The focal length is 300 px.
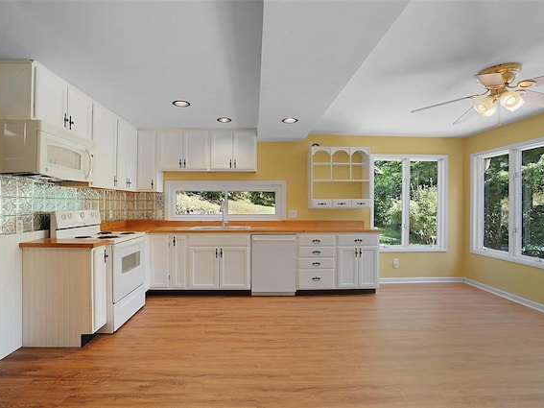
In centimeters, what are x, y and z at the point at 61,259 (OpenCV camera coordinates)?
(-167, 44, 235)

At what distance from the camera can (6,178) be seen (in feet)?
7.33

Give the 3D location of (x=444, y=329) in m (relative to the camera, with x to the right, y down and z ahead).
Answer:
(1.59, 1.16, 2.85)

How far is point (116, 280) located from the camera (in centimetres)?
270

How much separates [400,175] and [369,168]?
2.25 ft

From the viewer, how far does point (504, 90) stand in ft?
7.86

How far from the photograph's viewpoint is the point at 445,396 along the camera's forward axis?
1.87 meters

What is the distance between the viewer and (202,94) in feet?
9.09

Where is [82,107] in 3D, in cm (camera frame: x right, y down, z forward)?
(-173, -89, 272)

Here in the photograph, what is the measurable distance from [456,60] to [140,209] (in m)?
3.97

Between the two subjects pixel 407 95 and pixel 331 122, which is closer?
pixel 407 95

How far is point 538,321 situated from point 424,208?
197 cm

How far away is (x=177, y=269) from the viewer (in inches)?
148

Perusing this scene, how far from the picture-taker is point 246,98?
2.89 m

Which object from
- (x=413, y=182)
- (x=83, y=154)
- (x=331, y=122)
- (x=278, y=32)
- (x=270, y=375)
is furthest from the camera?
(x=413, y=182)

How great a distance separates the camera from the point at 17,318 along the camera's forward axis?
2301 mm

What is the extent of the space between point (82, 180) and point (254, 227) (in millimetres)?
2285

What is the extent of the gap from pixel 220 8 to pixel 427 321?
319 cm

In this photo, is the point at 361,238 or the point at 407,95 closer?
the point at 407,95

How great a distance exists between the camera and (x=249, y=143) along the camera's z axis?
4.13 meters

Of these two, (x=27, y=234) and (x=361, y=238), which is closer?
(x=27, y=234)

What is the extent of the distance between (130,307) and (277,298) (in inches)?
66.2

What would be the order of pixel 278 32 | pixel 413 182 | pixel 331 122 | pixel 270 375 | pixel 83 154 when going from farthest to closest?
pixel 413 182 > pixel 331 122 > pixel 83 154 > pixel 270 375 > pixel 278 32
